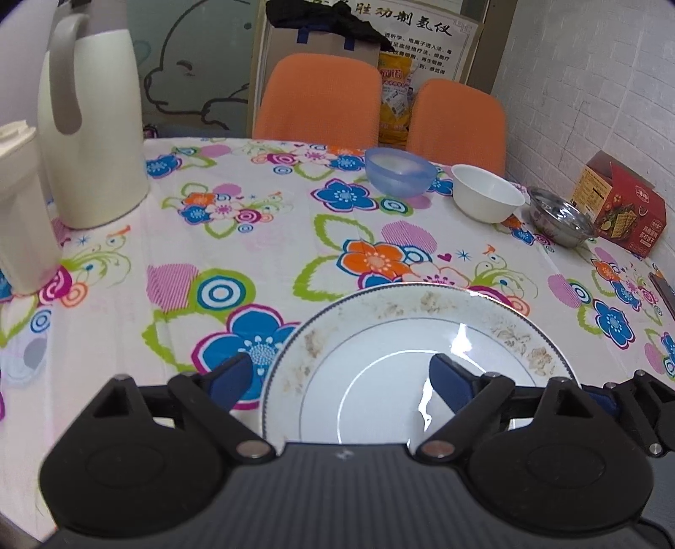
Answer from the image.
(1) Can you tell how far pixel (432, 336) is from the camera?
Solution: 19.2cm.
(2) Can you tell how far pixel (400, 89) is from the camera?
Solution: 113.9cm.
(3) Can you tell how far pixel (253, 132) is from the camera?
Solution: 84.9cm.
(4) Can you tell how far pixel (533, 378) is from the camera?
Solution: 16.8cm.
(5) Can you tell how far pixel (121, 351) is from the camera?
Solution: 17.6cm.
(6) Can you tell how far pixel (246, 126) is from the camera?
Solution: 133.9cm.
